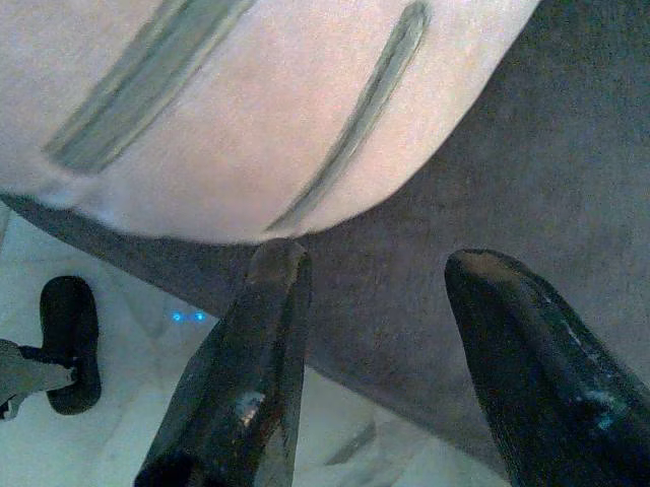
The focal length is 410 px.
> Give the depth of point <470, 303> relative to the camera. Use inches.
about 3.5 inches
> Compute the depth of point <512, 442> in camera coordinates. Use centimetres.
about 7.4 centimetres
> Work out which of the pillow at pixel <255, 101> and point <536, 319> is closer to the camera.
point <536, 319>
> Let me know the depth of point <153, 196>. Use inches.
about 4.4 inches
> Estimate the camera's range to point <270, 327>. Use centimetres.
about 6.6 centimetres
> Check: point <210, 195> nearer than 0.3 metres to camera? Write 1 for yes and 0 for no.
1
